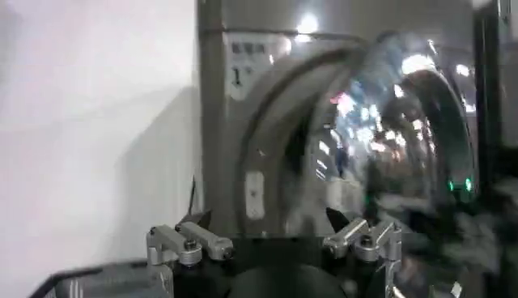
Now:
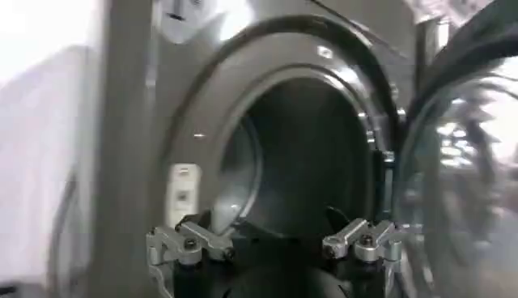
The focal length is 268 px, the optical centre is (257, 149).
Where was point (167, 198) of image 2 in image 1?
[245, 195]
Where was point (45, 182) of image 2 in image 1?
[180, 188]
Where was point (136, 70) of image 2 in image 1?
[218, 121]
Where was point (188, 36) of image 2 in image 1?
[246, 93]
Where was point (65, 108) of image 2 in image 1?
[186, 134]
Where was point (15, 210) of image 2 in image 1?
[165, 207]
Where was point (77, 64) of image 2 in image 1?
[190, 101]
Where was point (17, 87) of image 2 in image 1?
[158, 125]
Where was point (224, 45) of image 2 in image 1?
[271, 92]
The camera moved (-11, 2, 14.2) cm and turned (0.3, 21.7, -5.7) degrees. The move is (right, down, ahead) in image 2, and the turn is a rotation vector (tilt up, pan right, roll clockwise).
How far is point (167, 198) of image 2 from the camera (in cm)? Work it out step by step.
Same point in image 1: (245, 195)
Lens distortion: small
With the camera's turn undone = (245, 195) rotated by (-0.3, -21.7, 5.7) degrees = (131, 194)
Shift in x = 131 - 167 = -36 px
Pixels from centre = 131 - 257 = -126 px
Depth = (focal length · move right - pixels from centre · move ahead) / shift = (268 · (-11) - (-126) · 14.2) / (-36) = (-2948 - (-1789.2)) / (-36) = -1158.8 / (-36) = 32.2 cm
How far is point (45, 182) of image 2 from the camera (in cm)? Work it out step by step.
Same point in image 1: (180, 188)
Lens distortion: small
With the camera's turn undone = (180, 188) rotated by (-0.3, -21.7, 5.7) degrees = (45, 183)
Shift in y = 183 - 182 = 1 px, too small to triangulate
Estimated depth ≈ 83.7 cm
